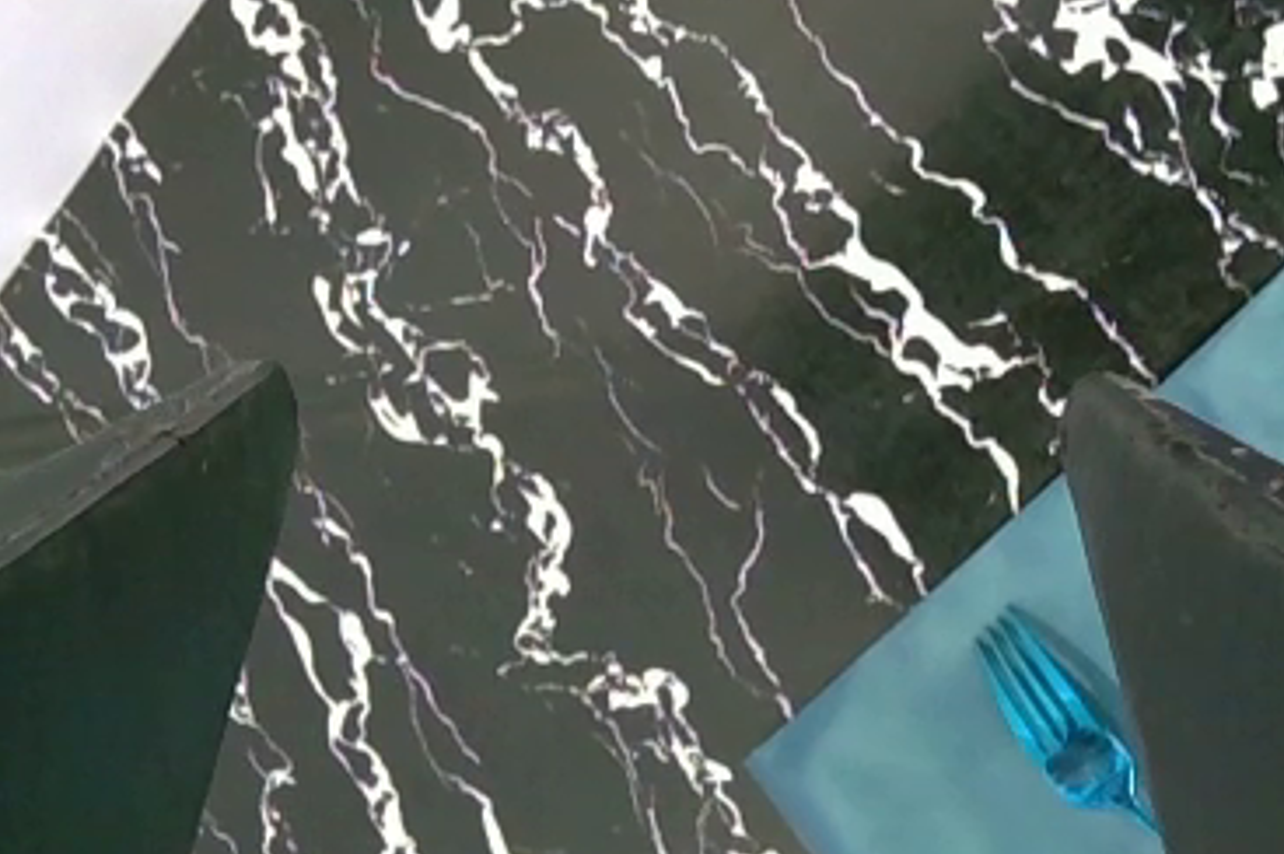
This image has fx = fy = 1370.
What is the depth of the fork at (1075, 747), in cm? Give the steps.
Actual span: about 6.3 cm
Edges: (987, 632), (1127, 815)
Span in pixels = sqrt((1127 - 987)^2 + (815 - 632)^2) = 230 px
Depth = focal length * actual span / span in pixels = 1370 * 6.3 / 230 = 37.5 cm
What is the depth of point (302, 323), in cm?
54.1
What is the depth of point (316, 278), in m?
0.538
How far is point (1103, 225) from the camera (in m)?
0.393
